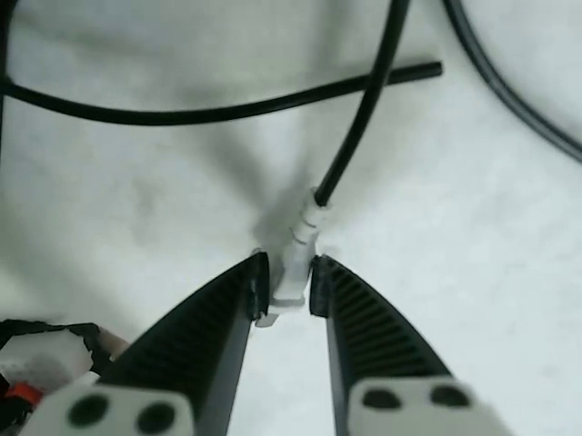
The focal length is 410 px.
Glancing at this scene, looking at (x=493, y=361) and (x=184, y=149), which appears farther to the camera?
(x=493, y=361)

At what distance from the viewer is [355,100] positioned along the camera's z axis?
10.2 cm

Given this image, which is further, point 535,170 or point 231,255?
point 231,255

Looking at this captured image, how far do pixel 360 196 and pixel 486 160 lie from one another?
3.4 cm

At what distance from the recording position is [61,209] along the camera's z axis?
0.498ft

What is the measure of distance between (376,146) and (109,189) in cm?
9.0

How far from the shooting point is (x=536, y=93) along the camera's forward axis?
0.302 ft

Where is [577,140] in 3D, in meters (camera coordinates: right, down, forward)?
(0.068, -0.017, 0.096)

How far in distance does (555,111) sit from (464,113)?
1.9cm

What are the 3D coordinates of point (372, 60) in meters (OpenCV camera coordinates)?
(0.020, -0.035, 0.096)

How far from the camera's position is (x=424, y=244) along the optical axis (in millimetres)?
125

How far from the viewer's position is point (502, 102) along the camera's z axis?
0.309 feet

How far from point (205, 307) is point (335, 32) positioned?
0.074 meters

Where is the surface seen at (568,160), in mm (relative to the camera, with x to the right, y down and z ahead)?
(68, -12, 100)

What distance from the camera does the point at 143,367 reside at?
0.086 m

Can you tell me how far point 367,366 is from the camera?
0.087 metres

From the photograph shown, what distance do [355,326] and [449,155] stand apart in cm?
4.9

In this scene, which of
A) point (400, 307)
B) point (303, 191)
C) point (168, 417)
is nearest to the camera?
point (168, 417)

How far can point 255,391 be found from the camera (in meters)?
0.205

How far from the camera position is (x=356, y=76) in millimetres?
98

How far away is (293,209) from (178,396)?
2.58 inches

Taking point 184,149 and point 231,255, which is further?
point 231,255

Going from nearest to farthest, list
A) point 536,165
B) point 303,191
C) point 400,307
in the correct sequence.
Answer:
point 536,165, point 303,191, point 400,307
